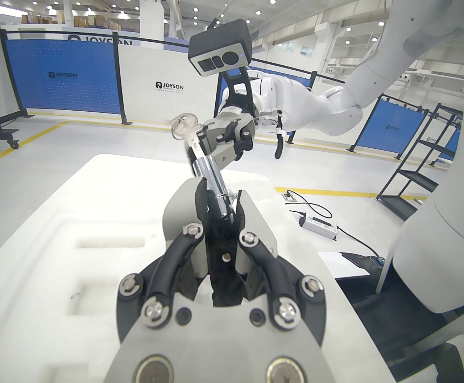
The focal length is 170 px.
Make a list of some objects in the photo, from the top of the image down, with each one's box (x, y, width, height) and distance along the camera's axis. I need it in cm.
- cardboard box: [95, 15, 13, 14], 283.6 cm
- blue partition panel: [6, 40, 114, 74], 223.8 cm
- white partition panel: [119, 45, 99, 78], 254.1 cm
- blue partition panel: [357, 100, 68, 53], 332.4 cm
- black metal shelf rack: [376, 104, 87, 117], 187.1 cm
- white power adapter: [299, 213, 38, 27], 131.5 cm

